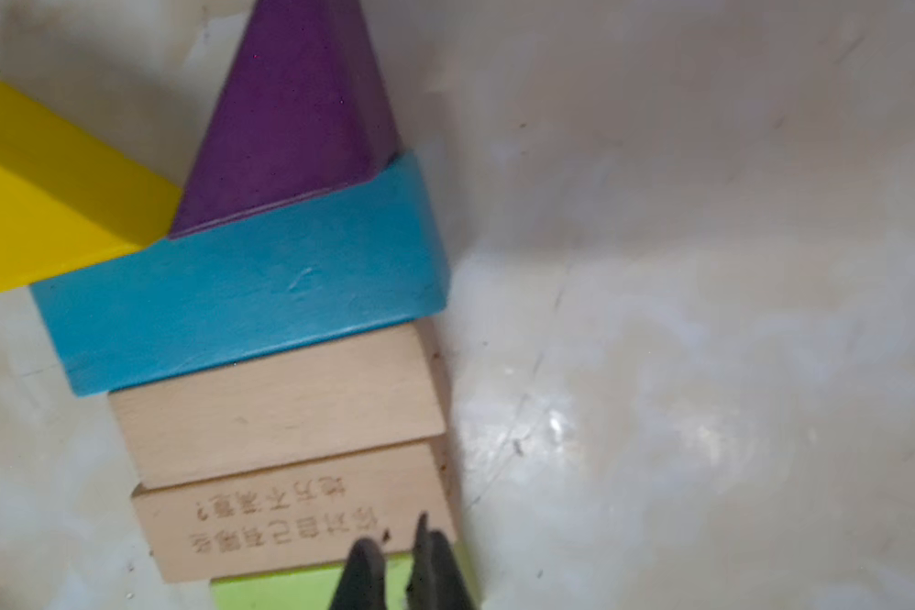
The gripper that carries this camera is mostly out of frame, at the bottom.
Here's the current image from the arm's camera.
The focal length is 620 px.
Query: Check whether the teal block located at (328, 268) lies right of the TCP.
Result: No.
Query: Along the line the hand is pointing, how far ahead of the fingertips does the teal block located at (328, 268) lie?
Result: 45 mm.
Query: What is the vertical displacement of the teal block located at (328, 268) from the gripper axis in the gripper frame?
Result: 24 mm up.
